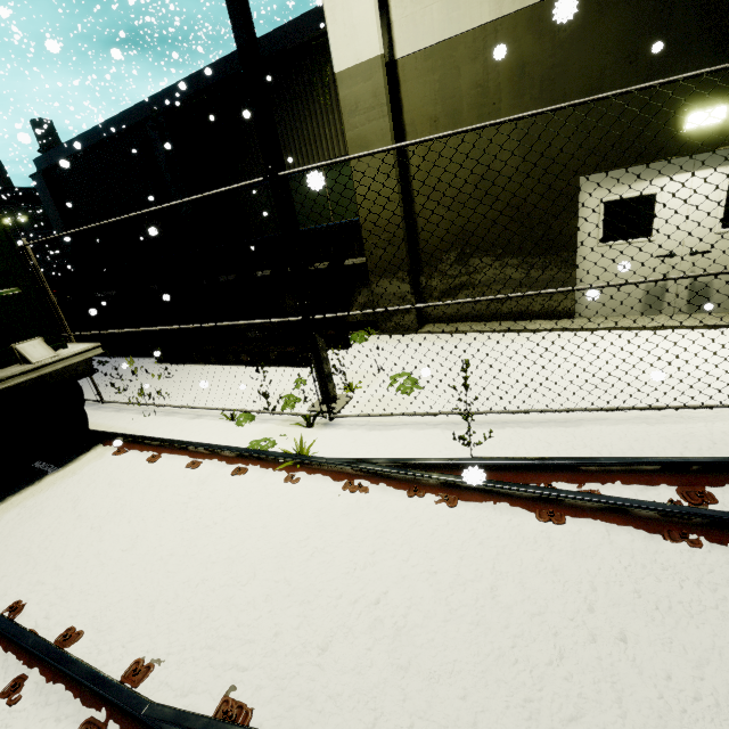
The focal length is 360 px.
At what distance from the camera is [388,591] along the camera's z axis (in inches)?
96.5

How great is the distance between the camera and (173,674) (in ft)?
7.15

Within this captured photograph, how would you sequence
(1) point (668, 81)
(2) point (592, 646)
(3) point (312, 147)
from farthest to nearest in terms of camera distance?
1. (3) point (312, 147)
2. (1) point (668, 81)
3. (2) point (592, 646)

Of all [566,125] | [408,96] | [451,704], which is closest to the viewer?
[451,704]

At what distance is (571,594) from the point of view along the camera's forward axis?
2.22 metres

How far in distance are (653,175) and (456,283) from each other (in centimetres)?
351

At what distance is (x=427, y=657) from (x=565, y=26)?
8.00 m

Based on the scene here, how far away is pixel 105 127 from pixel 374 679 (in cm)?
3053

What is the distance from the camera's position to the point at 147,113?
67.4 ft

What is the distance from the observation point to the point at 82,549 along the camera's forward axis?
3.31 meters

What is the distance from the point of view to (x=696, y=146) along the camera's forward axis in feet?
17.6

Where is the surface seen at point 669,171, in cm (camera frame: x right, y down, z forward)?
(474, -300, 567)

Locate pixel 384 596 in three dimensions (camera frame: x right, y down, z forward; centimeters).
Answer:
(13, 153, 241)

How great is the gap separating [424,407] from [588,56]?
19.2 feet

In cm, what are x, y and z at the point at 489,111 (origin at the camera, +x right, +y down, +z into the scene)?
(215, -438, 630)

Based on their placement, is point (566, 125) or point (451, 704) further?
point (566, 125)

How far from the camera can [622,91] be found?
2.97 meters

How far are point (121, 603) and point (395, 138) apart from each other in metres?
7.61

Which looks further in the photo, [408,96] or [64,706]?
[408,96]

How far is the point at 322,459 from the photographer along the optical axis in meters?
3.65

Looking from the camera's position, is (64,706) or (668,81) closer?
(64,706)

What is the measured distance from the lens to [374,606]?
7.74 ft

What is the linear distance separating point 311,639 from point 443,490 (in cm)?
149
